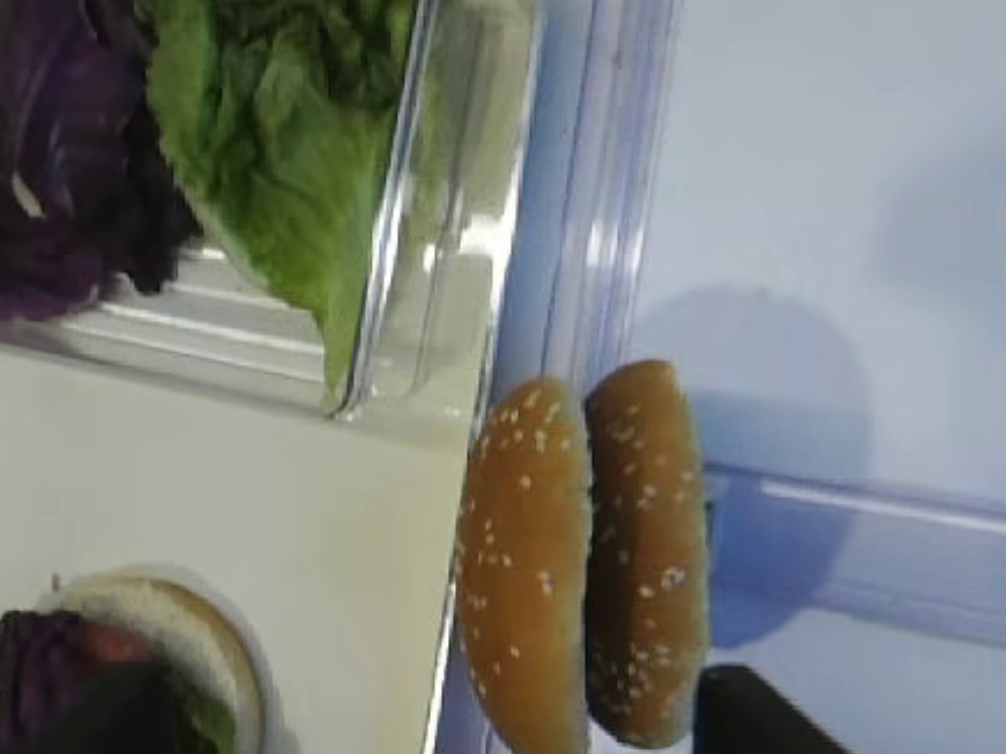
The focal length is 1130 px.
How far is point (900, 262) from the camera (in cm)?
28.9
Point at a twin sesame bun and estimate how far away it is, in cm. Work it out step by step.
Pixel: (560, 651)
Endpoints: (457, 574), (707, 561)
Apparent size = sqrt((707 - 457)**2 + (574 - 561)**2) = 250 px
True size ~ 5.1 cm
Distance from the camera = focal length * true size / apparent size = 1130 * 5.1 / 250 = 23.1 cm
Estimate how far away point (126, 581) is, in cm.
36.9
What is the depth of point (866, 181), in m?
0.292
